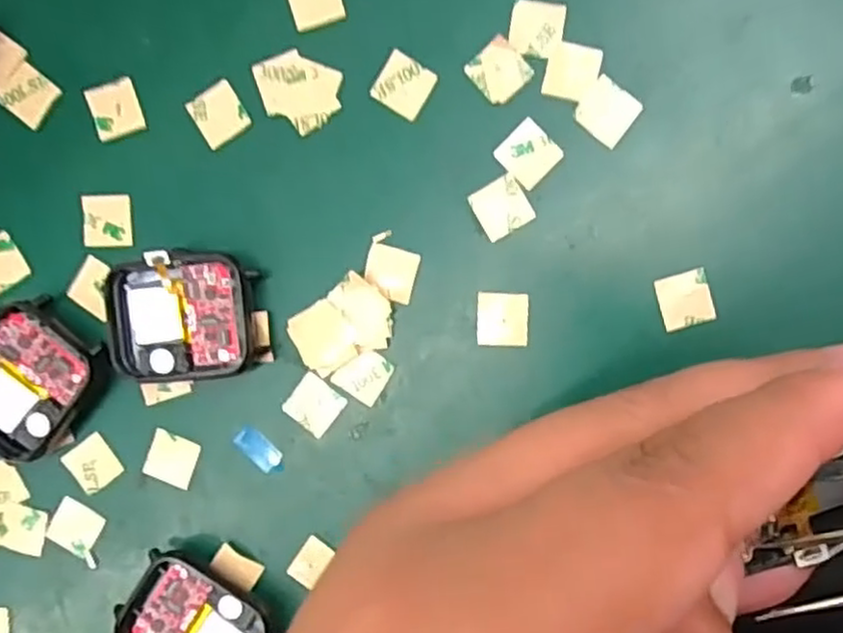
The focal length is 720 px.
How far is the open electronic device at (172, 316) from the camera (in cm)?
22.0
